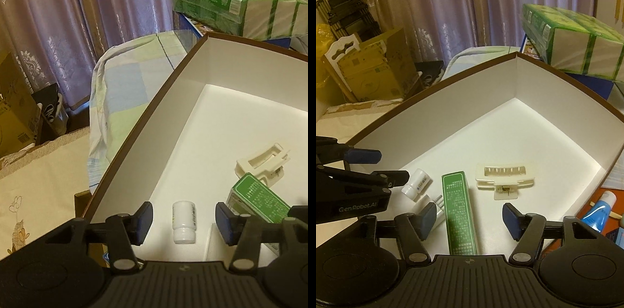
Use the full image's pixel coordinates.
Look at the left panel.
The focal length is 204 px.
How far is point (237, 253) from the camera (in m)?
0.07
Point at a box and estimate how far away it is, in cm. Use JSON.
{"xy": [145, 136], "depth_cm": 20.1}
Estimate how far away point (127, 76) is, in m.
0.42
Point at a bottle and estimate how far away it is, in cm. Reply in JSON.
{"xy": [184, 221], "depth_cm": 22.3}
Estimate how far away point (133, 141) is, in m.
0.18
